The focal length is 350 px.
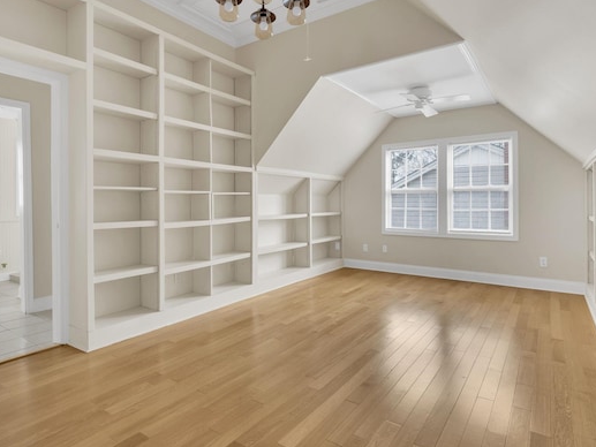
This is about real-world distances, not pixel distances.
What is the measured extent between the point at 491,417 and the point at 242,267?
337 cm

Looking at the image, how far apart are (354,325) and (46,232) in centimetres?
386

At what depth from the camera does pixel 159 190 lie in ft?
11.3

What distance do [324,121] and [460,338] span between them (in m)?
3.19

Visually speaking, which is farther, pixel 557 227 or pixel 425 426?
pixel 557 227

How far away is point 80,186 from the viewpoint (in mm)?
2985

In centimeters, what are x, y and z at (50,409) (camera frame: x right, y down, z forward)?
(-144, 108, 205)

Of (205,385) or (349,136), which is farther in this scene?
(349,136)

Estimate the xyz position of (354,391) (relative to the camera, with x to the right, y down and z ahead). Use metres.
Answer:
(0.36, 1.07, 2.22)

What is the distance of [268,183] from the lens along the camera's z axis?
5.23 m

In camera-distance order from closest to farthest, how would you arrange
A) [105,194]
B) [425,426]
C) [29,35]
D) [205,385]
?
[425,426] < [205,385] < [29,35] < [105,194]

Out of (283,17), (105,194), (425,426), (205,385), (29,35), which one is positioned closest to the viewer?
(425,426)

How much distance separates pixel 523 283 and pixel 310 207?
3350 millimetres

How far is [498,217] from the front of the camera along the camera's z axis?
5.23 meters

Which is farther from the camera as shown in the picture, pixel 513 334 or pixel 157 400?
pixel 513 334

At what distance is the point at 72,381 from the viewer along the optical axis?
239 cm

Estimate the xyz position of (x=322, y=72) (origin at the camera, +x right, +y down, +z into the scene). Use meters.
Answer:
(0.28, -1.73, 3.97)

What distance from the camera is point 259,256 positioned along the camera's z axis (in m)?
5.33

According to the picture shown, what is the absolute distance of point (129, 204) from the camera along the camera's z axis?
3.59 meters

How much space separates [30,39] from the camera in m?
2.79

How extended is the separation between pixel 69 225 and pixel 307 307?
2542mm

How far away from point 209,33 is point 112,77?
142 centimetres

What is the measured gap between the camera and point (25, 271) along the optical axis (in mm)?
4129
